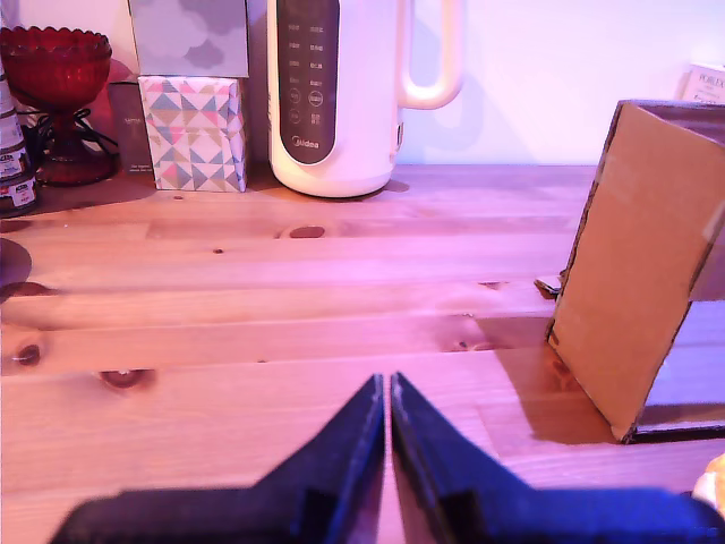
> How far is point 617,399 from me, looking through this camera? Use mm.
It's about 305 mm away.
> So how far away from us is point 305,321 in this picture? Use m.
I'd estimate 0.39 m.
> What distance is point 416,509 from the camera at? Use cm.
That's 9 cm.
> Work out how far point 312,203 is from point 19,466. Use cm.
It comes to 39 cm.
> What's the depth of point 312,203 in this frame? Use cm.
It's roughly 59 cm from the lens.
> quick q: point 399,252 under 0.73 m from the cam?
Yes.
